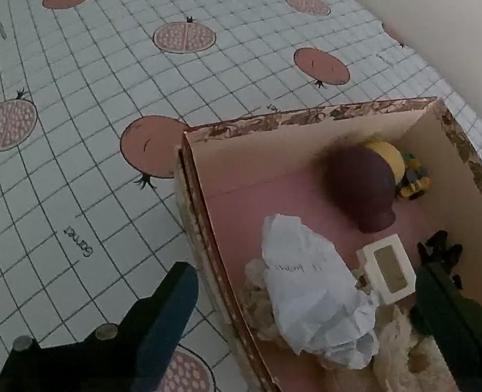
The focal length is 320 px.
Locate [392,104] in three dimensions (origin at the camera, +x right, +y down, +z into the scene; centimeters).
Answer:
(11.5, -7.1, 22.1)

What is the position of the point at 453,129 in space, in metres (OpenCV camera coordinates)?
(0.183, -0.058, 0.231)

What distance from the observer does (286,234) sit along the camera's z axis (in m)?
0.18

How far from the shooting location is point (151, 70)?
0.969 feet

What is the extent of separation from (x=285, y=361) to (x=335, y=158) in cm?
16.0

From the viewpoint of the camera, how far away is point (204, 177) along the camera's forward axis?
217mm

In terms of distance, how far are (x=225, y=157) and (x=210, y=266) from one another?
0.246 ft

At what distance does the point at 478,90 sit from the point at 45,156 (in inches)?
23.73

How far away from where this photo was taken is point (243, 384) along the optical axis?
0.20m

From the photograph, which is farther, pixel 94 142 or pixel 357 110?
pixel 94 142

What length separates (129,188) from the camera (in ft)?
0.79

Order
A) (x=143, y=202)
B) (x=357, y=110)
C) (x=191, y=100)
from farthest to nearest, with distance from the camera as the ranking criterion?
(x=191, y=100), (x=143, y=202), (x=357, y=110)

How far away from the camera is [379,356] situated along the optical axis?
0.18 meters

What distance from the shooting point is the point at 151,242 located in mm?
227

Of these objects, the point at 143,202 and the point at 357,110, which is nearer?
the point at 357,110

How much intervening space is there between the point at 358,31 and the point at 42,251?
47.3 cm

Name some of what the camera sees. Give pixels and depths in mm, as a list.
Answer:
- floral-rimmed cardboard box [306, 118]: 200 mm

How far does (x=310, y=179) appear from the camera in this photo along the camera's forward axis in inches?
10.79
